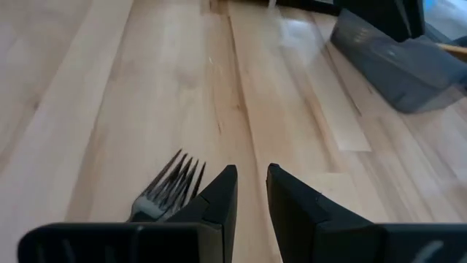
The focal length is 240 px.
Question: Measure how far the dark fork is from the gripper's fingertips.
Answer: 9.0 cm

